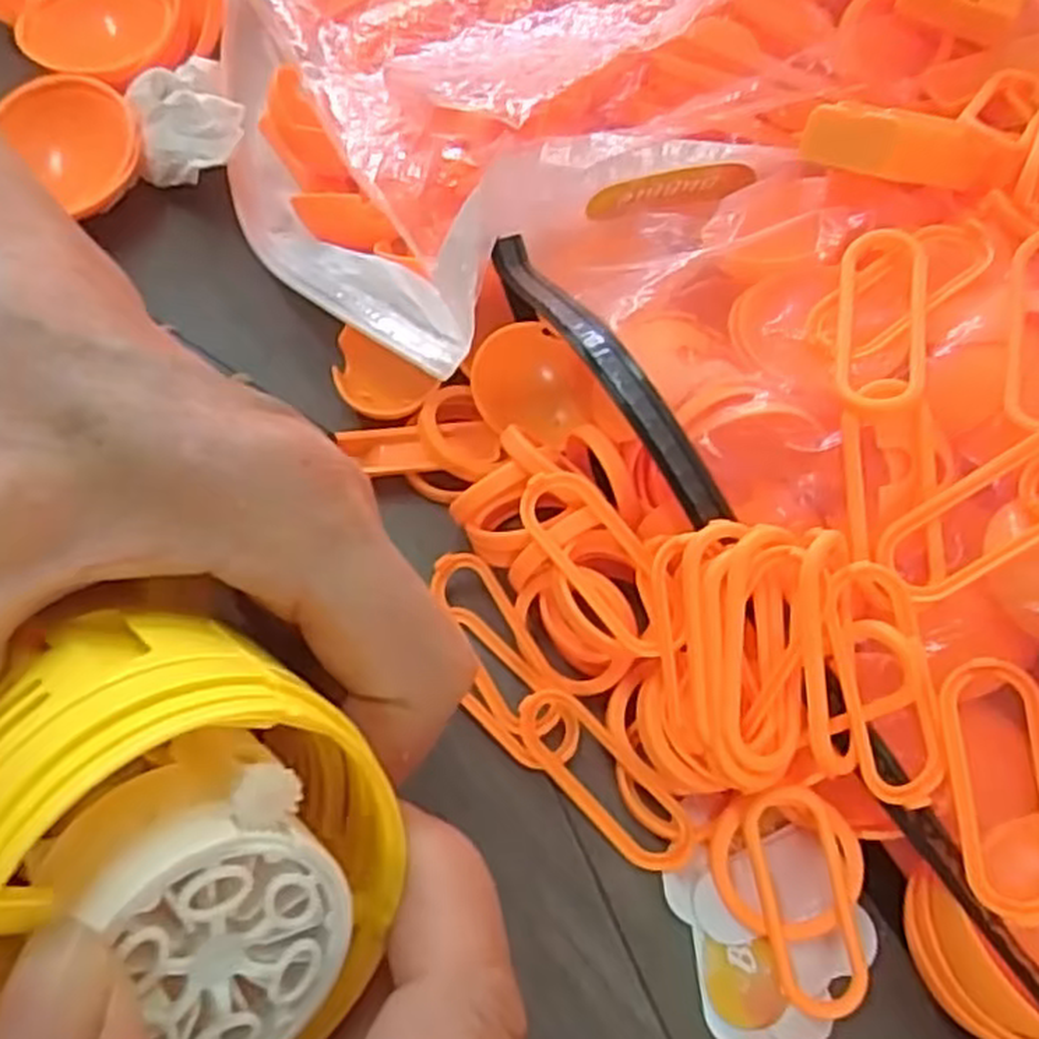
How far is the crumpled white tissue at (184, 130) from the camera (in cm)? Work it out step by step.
Opposite edges: (192, 56), (192, 184)
True size ≈ 4.5 cm
Size in pixels = 184 − 56 = 128 px
Focal length ≈ 890 px
Depth = focal length × true size ÷ size in pixels = 890 × 4.5 ÷ 128 = 31.3 cm
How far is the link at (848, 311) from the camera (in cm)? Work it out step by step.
Opposite edges: (882, 229), (880, 414)
True size ≈ 4.4 cm
Size in pixels = √((882 − 880)² + (414 − 229)²) = 185 px
Depth = focal length × true size ÷ size in pixels = 890 × 4.4 ÷ 185 = 21.2 cm
